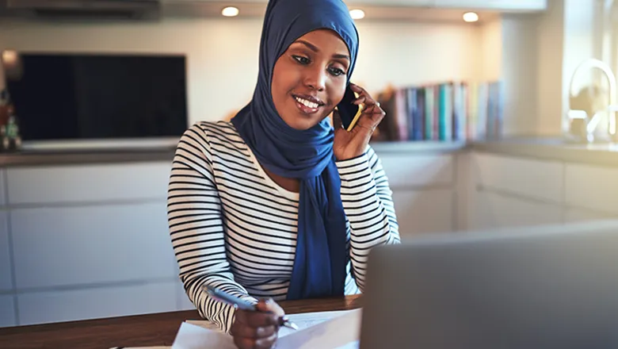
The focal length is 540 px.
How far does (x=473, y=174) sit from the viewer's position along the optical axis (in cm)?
270

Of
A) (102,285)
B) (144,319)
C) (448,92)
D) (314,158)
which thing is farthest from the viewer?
(448,92)

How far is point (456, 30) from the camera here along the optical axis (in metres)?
3.06

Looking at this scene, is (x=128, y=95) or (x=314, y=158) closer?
(x=314, y=158)

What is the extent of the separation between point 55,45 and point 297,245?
208 centimetres

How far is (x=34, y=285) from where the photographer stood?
2242 millimetres

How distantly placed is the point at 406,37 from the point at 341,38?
6.99ft

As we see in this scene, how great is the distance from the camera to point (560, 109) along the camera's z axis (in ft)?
9.21

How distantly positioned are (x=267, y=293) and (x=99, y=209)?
1.44 m

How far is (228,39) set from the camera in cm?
279

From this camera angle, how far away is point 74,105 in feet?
8.53

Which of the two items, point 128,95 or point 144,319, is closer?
point 144,319

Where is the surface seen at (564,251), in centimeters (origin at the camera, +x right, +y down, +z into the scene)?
(20, 6, 43)

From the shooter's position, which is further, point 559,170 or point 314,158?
point 559,170

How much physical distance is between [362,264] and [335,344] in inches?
15.4

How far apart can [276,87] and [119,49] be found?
1876mm

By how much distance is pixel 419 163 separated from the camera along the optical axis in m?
2.63

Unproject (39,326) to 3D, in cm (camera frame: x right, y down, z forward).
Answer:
(-39, 22, 78)

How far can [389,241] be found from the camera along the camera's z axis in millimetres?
1044

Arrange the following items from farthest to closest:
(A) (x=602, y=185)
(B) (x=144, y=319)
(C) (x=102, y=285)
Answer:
(C) (x=102, y=285), (A) (x=602, y=185), (B) (x=144, y=319)

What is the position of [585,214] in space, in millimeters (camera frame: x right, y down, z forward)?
(1022, 148, 1998)

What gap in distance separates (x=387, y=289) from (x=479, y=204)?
7.86 feet

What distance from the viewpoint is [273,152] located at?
1086 mm
